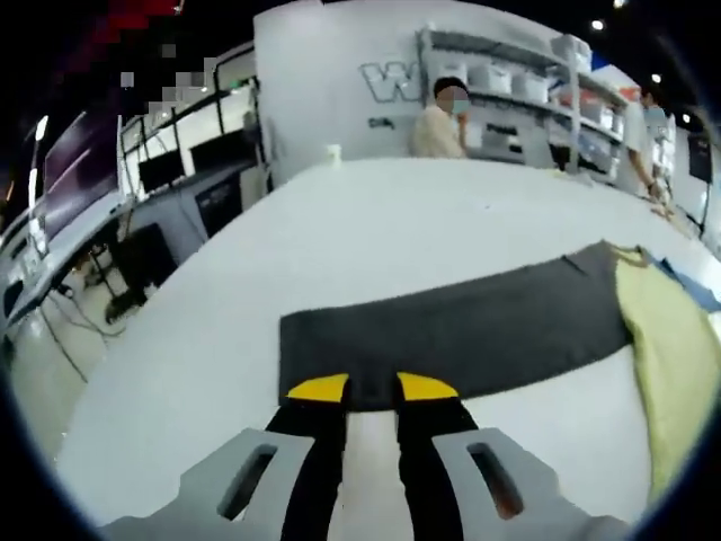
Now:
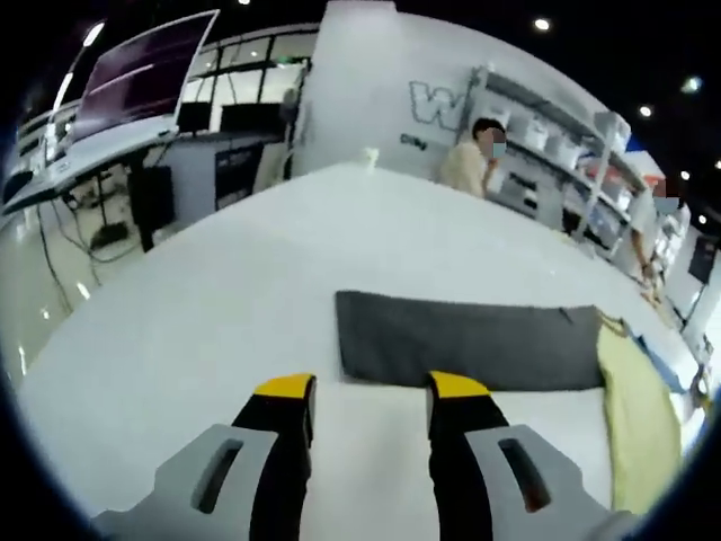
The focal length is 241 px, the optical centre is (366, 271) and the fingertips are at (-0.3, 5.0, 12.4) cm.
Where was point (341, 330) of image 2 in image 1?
[283, 366]
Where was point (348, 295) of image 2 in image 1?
[295, 318]
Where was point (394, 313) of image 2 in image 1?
[345, 325]
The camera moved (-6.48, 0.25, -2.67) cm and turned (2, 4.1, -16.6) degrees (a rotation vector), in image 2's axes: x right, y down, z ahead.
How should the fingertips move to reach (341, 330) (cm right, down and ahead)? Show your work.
In image 1: (283, 366)
Lens distortion: too large to triangulate
Depth by eye ≈ 18.0 cm
Right of the camera = (x − centre x) × depth ÷ focal length = (341 − 366) × 18.0 ÷ 241 = -1.9 cm
Down from the camera = (y − centre y) × depth ÷ focal length = (330 − 271) × 18.0 ÷ 241 = 4.4 cm
Offset = (right, down, depth) − fingertips = (-1.9, 4.4, 18.0) − (-0.3, 5.0, 12.4) = (-1.6, -0.6, 5.6) cm
Would the fingertips close on that exact spot? no
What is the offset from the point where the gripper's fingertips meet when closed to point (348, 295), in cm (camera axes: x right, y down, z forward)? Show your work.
In image 1: (295, 318)
Lens distortion: small
Corrected for the turn = (295, 318) rotated by (-2, -4.1, 16.6) degrees = (263, 302)
Shift in x = 263 − 348 = -85 px
Pixels from centre = 263 − 366 = -103 px
Depth = (focal length × move right − pixels from centre × move ahead) ÷ shift = (241 × (-6.48) − (-103) × (-2.67)) ÷ (-85) = (-1561.68 − 275.01) ÷ (-85) = -1836.69 ÷ (-85) = 21.6 cm
Right of the camera = (x − centre x) × depth ÷ focal length = (348 − 366) × 21.6 ÷ 241 = -1.6 cm
Down from the camera = (y − centre y) × depth ÷ focal length = (295 − 271) × 21.6 ÷ 241 = 2.2 cm
Offset = (right, down, depth) − fingertips = (-1.6, 2.2, 21.6) − (-0.3, 5.0, 12.4) = (-1.3, -2.8, 9.2) cm
Would the fingertips close on that exact spot? no
